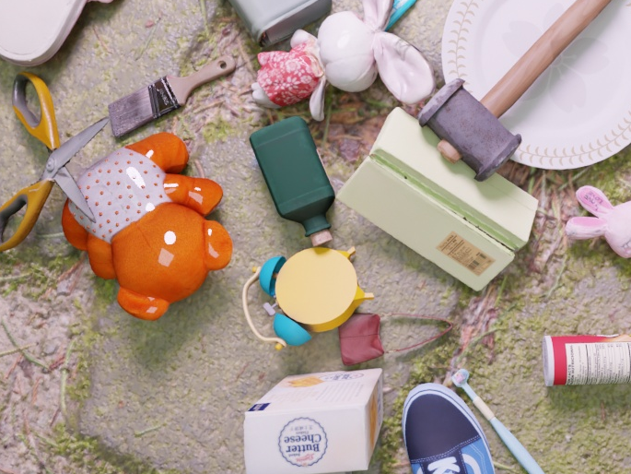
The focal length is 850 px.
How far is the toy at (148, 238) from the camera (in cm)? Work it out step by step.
Edge pixels: (97, 162), (198, 289)
Physical span parallel to the image plane ≈ 16.8 cm
Apparent span = √((198 − 97)² + (289 − 162)²) = 162 px
Distance = focal length × physical span / apparent span = 850 × 16.8 / 162 = 88.1 cm
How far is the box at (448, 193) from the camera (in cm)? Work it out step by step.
Edge pixels: (372, 144), (524, 245)
Physical span parallel to the image plane ≈ 18.7 cm
Apparent span = √((524 − 372)² + (245 − 144)²) = 182 px
Distance = focal length × physical span / apparent span = 850 × 18.7 / 182 = 87.3 cm
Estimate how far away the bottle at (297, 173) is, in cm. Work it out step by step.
Edge pixels: (273, 123), (323, 246)
Physical span parallel to the image plane ≈ 13.8 cm
Apparent span = √((323 − 273)² + (246 − 123)²) = 133 px
Distance = focal length × physical span / apparent span = 850 × 13.8 / 133 = 88.2 cm
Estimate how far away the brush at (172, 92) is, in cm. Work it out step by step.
Edge pixels: (110, 123), (235, 60)
Physical span parallel to the image plane ≈ 15.2 cm
Apparent span = √((235 − 110)² + (123 − 60)²) = 140 px
Distance = focal length × physical span / apparent span = 850 × 15.2 / 140 = 92.3 cm
